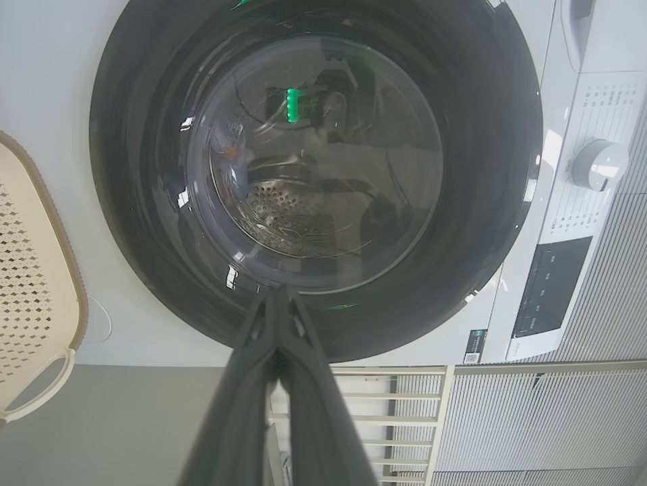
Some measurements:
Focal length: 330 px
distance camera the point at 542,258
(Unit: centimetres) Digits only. 43.7
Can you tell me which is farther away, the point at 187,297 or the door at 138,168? point at 187,297
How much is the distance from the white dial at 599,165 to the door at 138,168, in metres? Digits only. 0.502
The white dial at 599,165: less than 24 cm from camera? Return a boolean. False
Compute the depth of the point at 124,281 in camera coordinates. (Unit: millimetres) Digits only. 439
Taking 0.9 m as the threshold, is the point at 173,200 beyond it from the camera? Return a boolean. False
